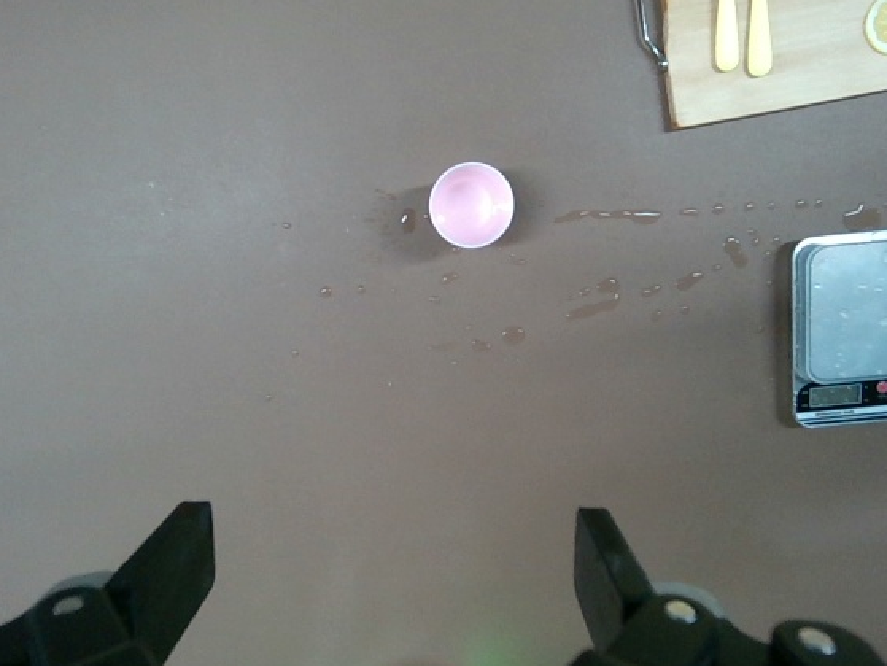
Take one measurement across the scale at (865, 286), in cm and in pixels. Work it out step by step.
Physical size ≈ 20.4 cm
Edge pixels: (864, 232), (864, 422)
Size in the image = 422 - 232 = 190 px
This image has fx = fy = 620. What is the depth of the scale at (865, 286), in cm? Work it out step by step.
Distance = focal length * physical size / size in the image = 620 * 20.4 / 190 = 66.6 cm
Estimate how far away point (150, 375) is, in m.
0.668
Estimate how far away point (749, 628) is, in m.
0.714
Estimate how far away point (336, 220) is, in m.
0.642
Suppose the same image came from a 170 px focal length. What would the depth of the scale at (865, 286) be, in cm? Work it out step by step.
Distance = focal length * physical size / size in the image = 170 * 20.4 / 190 = 18.3 cm
